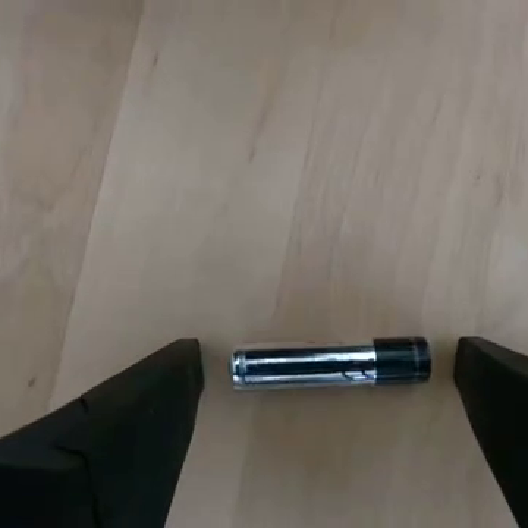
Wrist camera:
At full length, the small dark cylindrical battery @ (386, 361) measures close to 4 cm.
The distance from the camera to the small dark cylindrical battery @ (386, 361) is 10 cm.
